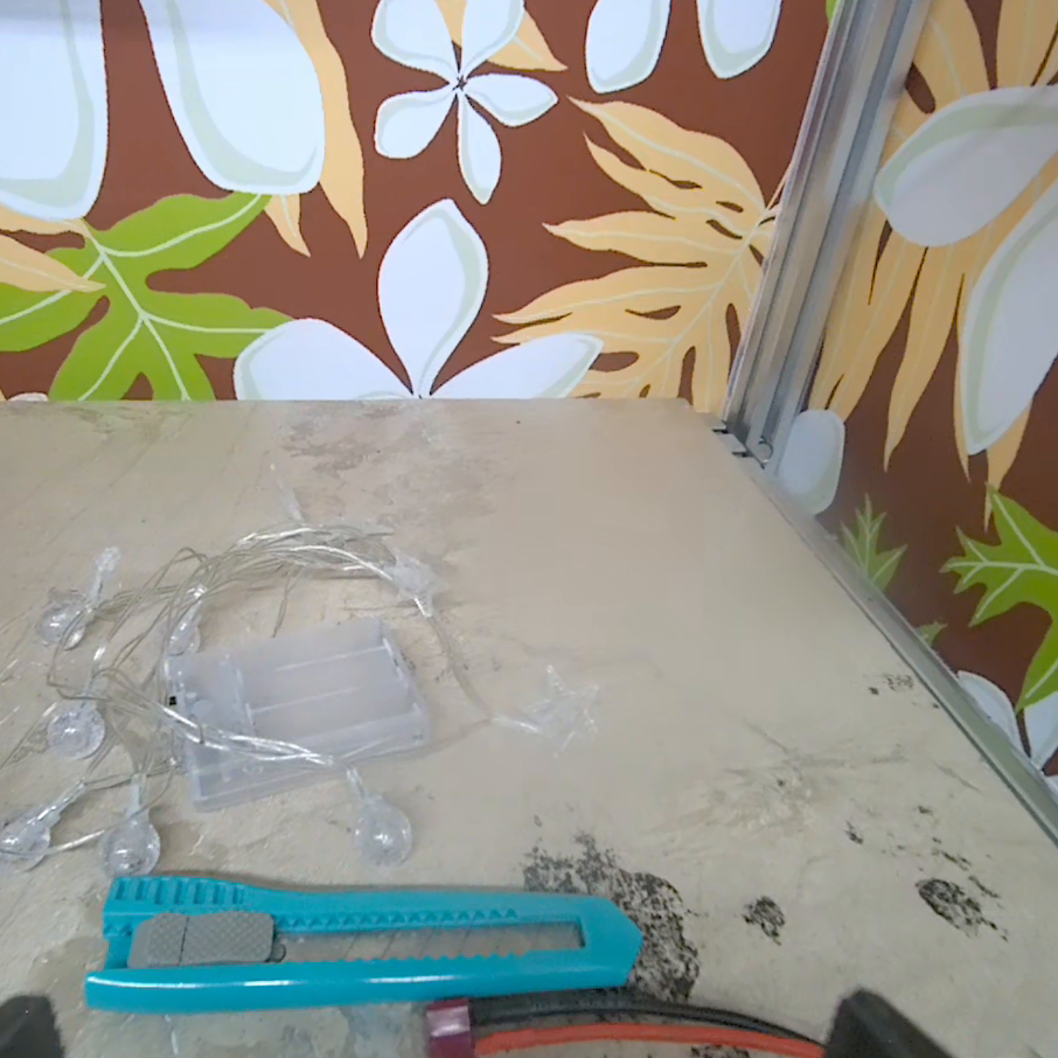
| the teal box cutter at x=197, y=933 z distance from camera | 0.201 m |
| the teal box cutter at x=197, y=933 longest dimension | 0.139 m |
